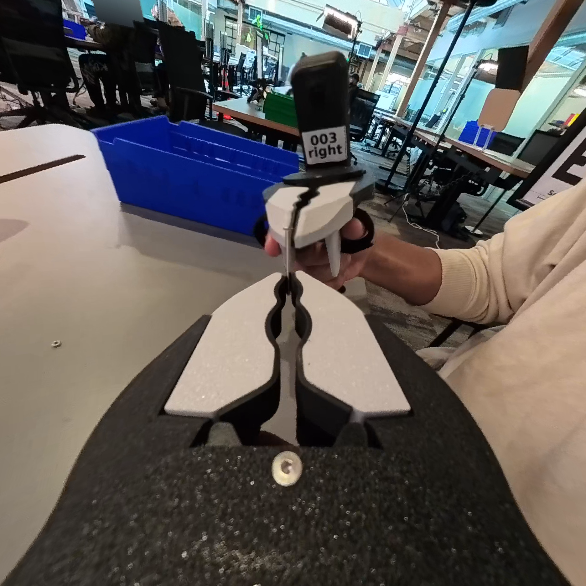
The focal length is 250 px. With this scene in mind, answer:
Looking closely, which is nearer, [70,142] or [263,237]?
[263,237]

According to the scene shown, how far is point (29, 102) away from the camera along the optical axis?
8.399ft

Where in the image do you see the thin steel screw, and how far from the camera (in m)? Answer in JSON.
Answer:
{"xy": [287, 252], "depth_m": 0.147}

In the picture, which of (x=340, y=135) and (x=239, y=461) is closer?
(x=239, y=461)

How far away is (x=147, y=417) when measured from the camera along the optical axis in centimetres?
6.1

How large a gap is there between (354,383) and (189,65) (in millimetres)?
2665

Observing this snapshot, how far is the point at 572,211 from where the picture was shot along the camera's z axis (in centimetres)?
29.4

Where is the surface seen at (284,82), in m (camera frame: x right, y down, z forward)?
(-0.166, -3.790, 4.549)

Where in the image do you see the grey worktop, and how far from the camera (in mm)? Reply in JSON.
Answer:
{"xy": [88, 285], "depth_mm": 277}

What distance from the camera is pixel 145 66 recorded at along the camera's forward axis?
273.5 centimetres

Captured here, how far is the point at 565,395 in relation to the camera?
0.236 m

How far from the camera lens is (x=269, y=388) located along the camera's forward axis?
69 mm

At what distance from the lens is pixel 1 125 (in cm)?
212.0

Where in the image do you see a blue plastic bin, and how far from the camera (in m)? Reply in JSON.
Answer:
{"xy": [192, 174], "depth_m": 0.365}

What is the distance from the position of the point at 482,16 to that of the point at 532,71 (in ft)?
10.469

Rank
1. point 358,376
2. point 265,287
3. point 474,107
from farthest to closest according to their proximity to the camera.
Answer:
point 474,107 > point 265,287 > point 358,376

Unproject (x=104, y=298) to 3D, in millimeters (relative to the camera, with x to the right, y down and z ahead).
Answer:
(-202, 6, 269)

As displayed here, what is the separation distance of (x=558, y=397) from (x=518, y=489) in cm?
9.3

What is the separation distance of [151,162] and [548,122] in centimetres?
576.5

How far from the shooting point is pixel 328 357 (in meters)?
0.078
